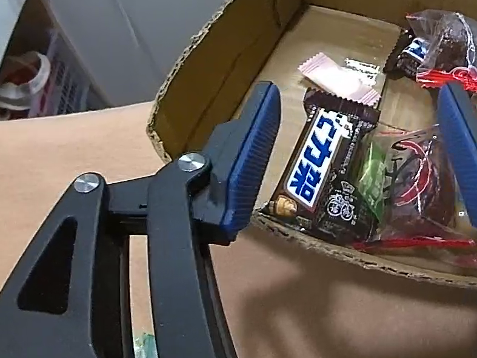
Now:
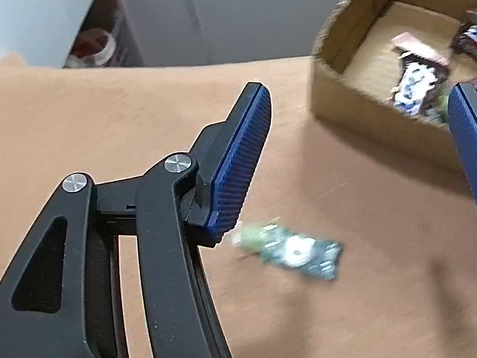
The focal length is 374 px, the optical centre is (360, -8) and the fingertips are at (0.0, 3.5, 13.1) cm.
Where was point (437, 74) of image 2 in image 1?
[356, 124]
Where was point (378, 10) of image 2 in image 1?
[285, 21]
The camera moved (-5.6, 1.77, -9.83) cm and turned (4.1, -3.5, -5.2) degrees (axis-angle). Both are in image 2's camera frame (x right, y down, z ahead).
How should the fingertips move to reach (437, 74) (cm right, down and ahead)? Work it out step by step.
In image 1: (356, 124)
Lens distortion: small
With the camera's turn undone = (356, 124) rotated by (-4.1, 3.5, 5.2) degrees = (366, 155)
Parallax in y = 155 - 74 = 81 px
Pixels from centre = 155 - (-8) = 163 px
Depth = (focal length * move down - pixels from centre * move ahead) / parallax = (374 * 1.77 - 163 * (-9.83)) / 81 = (661.98 - (-1602.29)) / 81 = 2264.27 / 81 = 28.0 cm
Right of the camera: about 6.0 cm
Down from the camera: about 6.3 cm
From the fingertips = (right, down, depth) - fingertips = (6.0, 6.3, 28.0) - (0.0, 3.5, 13.1) = (6.0, 2.8, 14.9) cm
Between the fingers? no
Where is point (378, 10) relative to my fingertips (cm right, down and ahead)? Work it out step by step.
In image 1: (285, 21)
Lens distortion: small
With the camera's turn undone = (285, 21) rotated by (-4.1, 3.5, 5.2) degrees = (305, 42)
Parallax in x = 305 - 378 = -73 px
Pixels from centre = 305 - 360 = -55 px
Depth = (focal length * move right - pixels from centre * move ahead) / parallax = (374 * (-5.6) - (-55) * (-9.83)) / (-73) = (-2094.4 - 540.65) / (-73) = -2635.05 / (-73) = 36.1 cm
Right of the camera = (x - centre x) * depth / focal length = (378 - 360) * 36.1 / 374 = 1.7 cm
Down from the camera = (y - centre y) * depth / focal length = (10 - (-8)) * 36.1 / 374 = 1.7 cm
From the fingertips = (right, down, depth) - fingertips = (1.7, 1.7, 36.1) - (0.0, 3.5, 13.1) = (1.7, -1.8, 23.0) cm
Between the fingers? no
